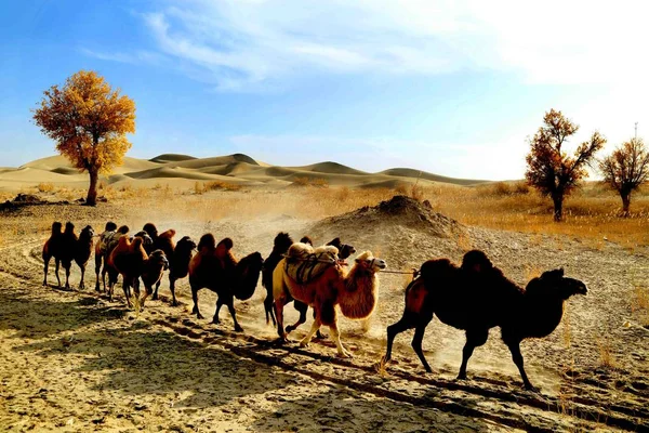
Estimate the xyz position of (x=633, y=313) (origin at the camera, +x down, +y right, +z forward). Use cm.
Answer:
(228, 727, 1102)

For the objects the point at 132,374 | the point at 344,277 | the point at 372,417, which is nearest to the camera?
the point at 372,417

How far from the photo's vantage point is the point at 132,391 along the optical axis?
589 cm

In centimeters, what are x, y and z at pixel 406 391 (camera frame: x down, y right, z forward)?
(236, 110, 632)

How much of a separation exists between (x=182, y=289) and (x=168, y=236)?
2.08 m

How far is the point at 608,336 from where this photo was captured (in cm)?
947

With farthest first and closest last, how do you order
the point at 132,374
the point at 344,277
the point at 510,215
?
the point at 510,215, the point at 344,277, the point at 132,374

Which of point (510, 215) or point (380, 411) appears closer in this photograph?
point (380, 411)

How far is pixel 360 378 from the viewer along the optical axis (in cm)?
674

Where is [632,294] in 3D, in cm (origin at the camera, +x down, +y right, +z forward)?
(213, 835, 1270)

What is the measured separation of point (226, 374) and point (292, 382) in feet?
3.20

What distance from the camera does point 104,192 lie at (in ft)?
155

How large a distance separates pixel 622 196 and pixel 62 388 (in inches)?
1701

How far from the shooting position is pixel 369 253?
747 cm

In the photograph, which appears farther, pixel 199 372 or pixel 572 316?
pixel 572 316

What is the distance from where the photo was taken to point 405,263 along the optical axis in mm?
15469

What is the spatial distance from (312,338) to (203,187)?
154 feet

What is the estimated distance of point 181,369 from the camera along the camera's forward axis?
676cm

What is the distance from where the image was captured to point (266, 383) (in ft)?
21.0

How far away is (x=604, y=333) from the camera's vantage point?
31.6 ft

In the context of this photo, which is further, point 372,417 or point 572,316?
point 572,316

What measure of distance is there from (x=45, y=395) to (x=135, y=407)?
46.4 inches

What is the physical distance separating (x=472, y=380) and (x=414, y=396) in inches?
50.9
